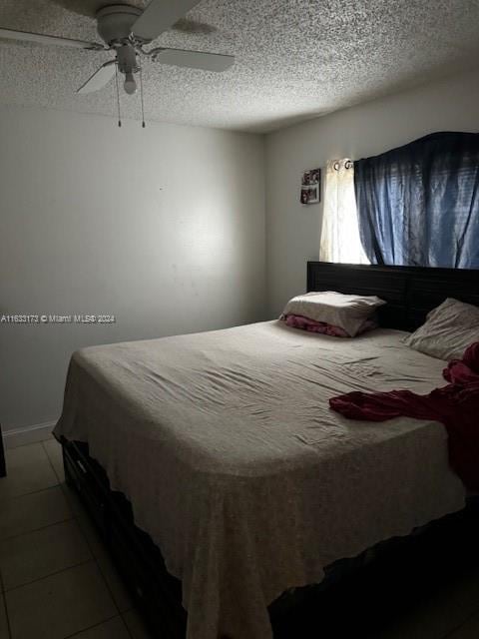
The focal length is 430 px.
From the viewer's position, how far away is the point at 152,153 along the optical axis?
11.9 ft

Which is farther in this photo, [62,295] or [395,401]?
[62,295]

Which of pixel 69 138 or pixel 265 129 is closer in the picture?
pixel 69 138

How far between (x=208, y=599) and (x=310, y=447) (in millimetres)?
529

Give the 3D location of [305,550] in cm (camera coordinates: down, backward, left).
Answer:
(71, -132, -20)

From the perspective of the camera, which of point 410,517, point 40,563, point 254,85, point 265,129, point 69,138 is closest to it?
point 410,517

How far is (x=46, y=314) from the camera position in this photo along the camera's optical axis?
3.37 metres

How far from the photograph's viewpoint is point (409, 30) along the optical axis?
6.77ft

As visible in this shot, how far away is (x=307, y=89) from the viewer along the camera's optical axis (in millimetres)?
2891

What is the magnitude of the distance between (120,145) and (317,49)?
1.84 m

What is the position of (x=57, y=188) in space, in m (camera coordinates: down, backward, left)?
(-1.00, -3.28, 1.38)

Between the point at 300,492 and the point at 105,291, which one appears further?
the point at 105,291

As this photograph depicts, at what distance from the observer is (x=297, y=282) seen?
162 inches

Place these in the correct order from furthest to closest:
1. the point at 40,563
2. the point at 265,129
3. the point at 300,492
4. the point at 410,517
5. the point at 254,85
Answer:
the point at 265,129
the point at 254,85
the point at 40,563
the point at 410,517
the point at 300,492

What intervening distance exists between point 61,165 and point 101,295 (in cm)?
103

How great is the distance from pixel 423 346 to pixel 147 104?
2.52 metres

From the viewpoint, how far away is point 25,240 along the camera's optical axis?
321cm

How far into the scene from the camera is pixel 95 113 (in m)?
3.32

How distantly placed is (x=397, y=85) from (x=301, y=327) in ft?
5.77

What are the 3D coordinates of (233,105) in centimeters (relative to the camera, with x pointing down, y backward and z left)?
(-159, -322, 5)

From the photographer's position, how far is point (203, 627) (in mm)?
1173

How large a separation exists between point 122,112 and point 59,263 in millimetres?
1255

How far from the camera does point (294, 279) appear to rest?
4.14 meters
